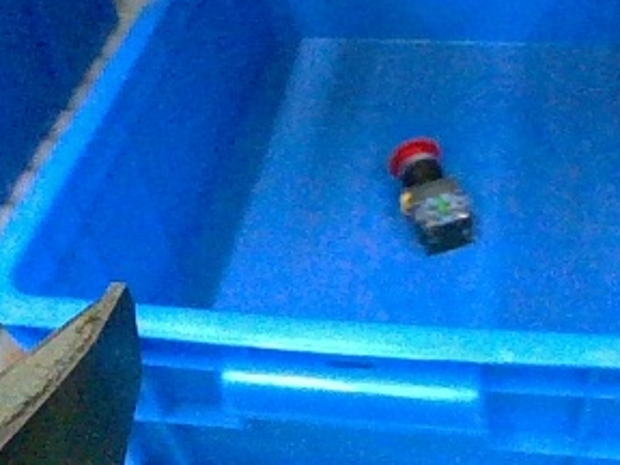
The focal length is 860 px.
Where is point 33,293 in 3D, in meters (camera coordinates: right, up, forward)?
(-0.124, -0.027, 0.410)

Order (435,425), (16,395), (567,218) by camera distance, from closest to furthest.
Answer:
1. (16,395)
2. (435,425)
3. (567,218)

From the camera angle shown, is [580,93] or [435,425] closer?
[435,425]

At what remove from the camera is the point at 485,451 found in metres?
0.395

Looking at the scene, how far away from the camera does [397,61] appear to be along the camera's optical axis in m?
0.724

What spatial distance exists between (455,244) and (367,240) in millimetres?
60

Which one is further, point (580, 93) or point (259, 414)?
point (580, 93)

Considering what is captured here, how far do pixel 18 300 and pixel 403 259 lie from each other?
0.849ft

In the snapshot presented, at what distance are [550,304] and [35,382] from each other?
470 millimetres

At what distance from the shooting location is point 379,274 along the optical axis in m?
0.561

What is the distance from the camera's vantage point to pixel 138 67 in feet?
1.645

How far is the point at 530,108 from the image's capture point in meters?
0.655

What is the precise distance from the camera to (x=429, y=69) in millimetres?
710

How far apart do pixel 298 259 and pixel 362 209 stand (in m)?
0.061

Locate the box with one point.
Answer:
(369, 339)

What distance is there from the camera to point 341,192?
0.619 m

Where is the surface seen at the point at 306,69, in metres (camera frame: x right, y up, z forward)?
(-0.003, 0.140, 0.732)

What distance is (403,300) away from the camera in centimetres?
54.2
